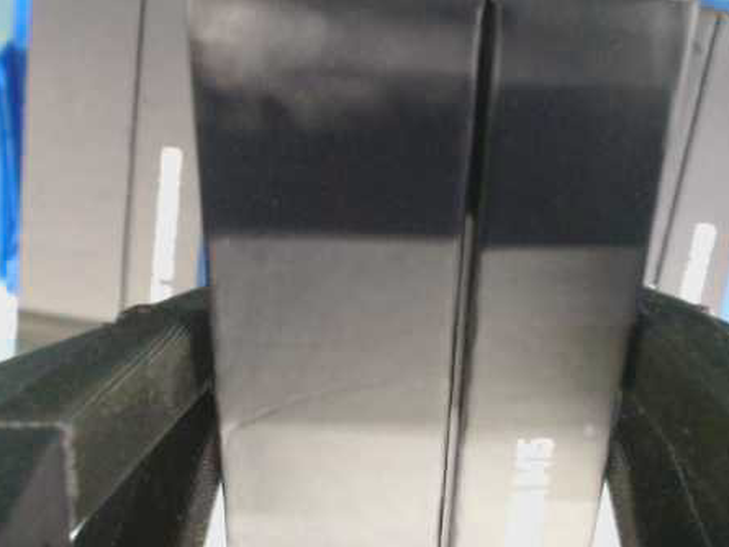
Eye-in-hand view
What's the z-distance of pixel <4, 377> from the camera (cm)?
10.5 centimetres.
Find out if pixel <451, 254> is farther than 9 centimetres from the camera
Yes.
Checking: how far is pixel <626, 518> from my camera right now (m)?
0.126 metres.
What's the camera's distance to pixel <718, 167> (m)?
0.289 metres.
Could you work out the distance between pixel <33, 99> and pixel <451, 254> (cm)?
21.6 centimetres.
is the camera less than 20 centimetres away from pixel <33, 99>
No.
